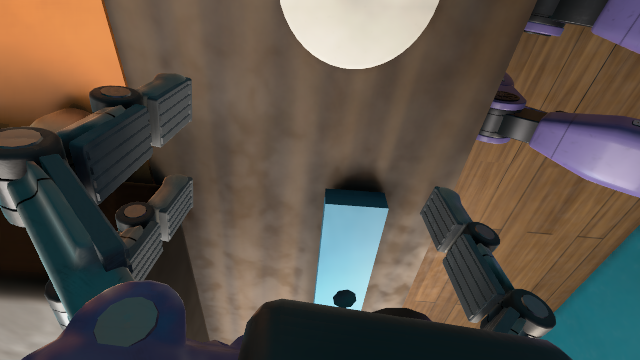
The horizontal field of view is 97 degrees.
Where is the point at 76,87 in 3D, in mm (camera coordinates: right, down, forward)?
(-199, -76, 234)

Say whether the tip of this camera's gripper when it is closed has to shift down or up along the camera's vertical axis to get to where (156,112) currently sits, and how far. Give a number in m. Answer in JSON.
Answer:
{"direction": "up", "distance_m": 0.022}

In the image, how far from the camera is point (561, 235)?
1.427 m

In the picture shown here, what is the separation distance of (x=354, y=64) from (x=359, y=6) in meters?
0.038

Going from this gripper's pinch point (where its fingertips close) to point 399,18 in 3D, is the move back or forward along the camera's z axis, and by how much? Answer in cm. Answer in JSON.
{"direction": "forward", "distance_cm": 4.5}

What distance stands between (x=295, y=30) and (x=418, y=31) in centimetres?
8.7

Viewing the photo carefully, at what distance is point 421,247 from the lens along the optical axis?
13.12 inches

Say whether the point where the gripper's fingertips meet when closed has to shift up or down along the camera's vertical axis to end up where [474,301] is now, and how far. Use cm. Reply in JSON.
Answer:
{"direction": "down", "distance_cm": 4.9}

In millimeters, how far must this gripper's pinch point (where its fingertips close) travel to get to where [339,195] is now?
130

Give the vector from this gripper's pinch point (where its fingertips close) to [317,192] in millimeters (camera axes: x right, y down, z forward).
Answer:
(0, 15, 138)

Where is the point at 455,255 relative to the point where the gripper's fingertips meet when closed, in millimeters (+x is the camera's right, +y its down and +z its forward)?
(63, 36, -26)

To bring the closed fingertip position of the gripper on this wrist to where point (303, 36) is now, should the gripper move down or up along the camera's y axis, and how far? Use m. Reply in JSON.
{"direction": "up", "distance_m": 0.101}

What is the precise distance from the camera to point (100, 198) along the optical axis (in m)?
0.082

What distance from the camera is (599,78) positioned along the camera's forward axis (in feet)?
3.298

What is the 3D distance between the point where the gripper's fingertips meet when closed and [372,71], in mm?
117

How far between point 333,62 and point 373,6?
0.147 ft

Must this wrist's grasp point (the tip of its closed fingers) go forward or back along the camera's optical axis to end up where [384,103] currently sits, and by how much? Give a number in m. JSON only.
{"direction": "forward", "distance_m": 0.085}

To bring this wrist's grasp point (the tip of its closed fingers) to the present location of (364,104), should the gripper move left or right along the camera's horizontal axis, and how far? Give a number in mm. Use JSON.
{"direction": "right", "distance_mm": 40}

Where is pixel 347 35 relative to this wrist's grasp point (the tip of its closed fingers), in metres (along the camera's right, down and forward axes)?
(0.022, -0.101, 0.051)

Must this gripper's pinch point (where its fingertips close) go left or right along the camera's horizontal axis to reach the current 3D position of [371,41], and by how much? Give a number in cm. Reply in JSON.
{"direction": "right", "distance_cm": 4.0}
